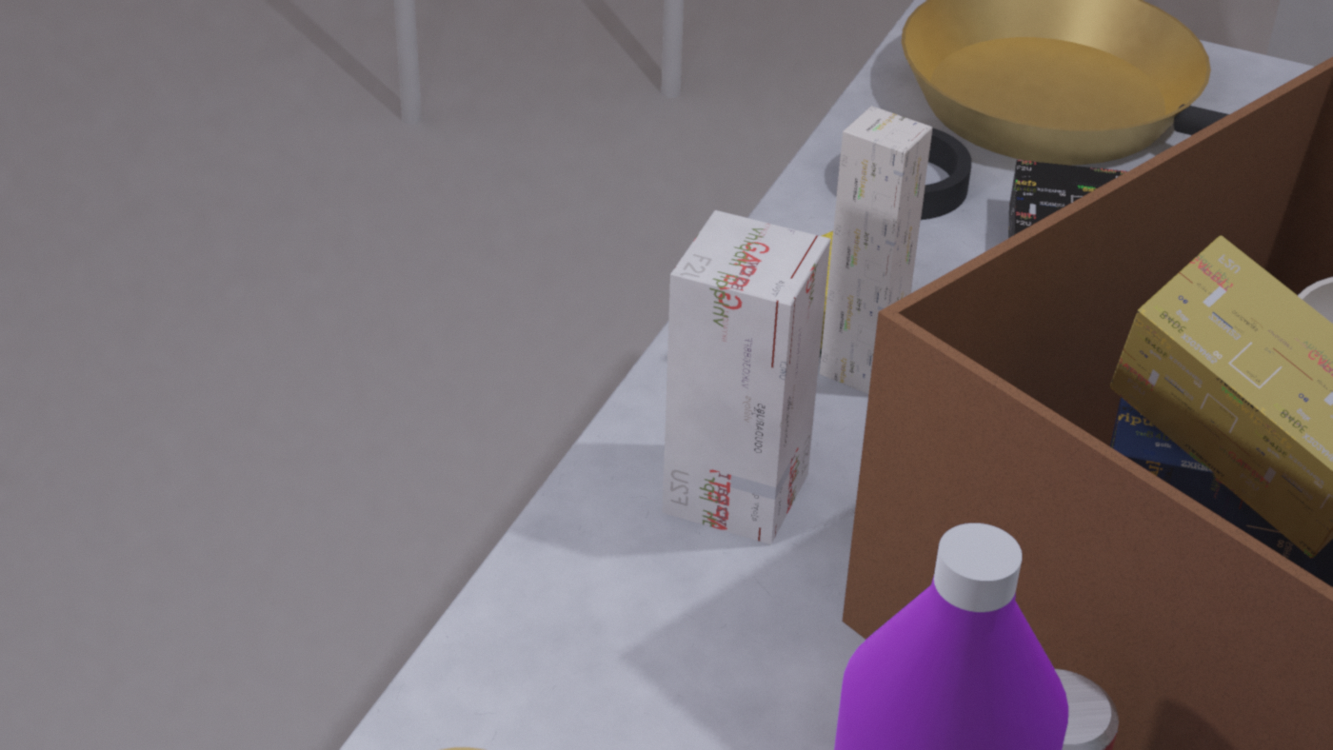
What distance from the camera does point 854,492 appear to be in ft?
3.954

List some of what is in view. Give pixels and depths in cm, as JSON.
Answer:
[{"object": "box", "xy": [872, 236], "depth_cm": 120.6}]

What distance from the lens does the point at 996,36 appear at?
5.378ft

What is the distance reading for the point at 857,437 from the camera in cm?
124.6

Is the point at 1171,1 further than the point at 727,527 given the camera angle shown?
Yes

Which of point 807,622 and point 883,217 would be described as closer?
point 807,622

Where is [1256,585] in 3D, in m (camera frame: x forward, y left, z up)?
(0.863, -0.257, -0.092)

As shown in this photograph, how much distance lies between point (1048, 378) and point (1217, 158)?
161mm

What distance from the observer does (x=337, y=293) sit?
249.2cm

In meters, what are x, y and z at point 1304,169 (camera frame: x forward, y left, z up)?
(1.232, -0.398, 0.128)

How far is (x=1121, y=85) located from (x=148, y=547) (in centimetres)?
114.9

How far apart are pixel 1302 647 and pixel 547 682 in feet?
1.343

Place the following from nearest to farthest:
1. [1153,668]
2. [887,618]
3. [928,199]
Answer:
[1153,668] < [887,618] < [928,199]

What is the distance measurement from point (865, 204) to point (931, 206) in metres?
0.246

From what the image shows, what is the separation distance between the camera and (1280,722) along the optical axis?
88.6 cm

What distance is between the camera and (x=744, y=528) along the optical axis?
116.7cm

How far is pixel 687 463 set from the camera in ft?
3.785

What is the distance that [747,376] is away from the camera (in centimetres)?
109.6
